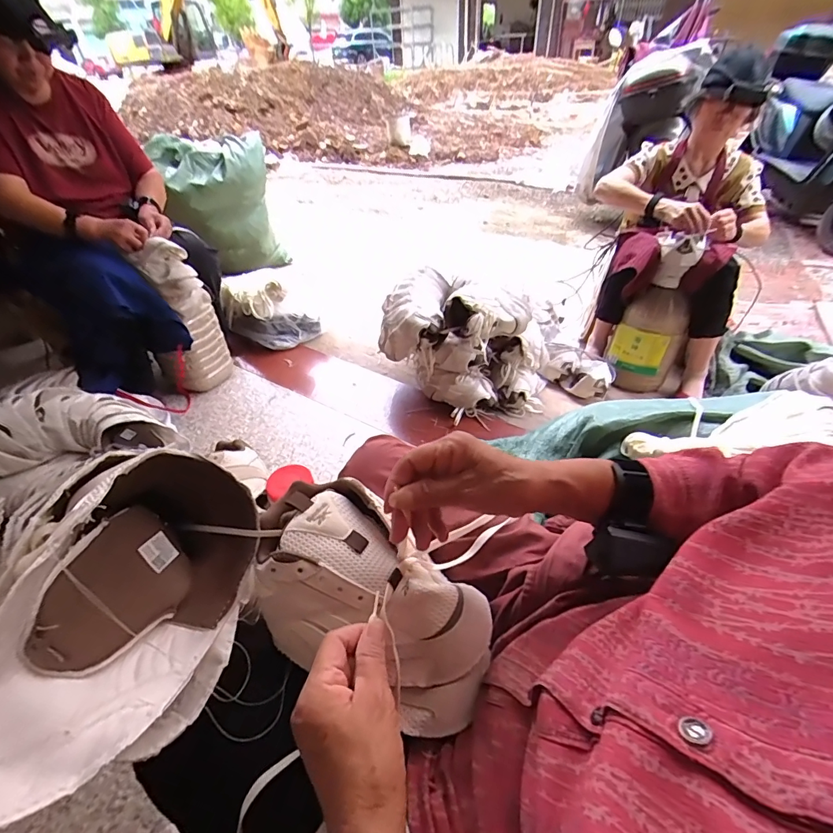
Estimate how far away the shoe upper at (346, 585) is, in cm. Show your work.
Edges: (261, 520), (471, 715)
Actual size ≈ 24.8 cm
Size in the image = √((471 − 261)² + (715 − 520)²) = 287 px
Focal length ≈ 420 px
Depth = focal length × actual size ÷ size in the image = 420 × 24.8 ÷ 287 = 36.3 cm
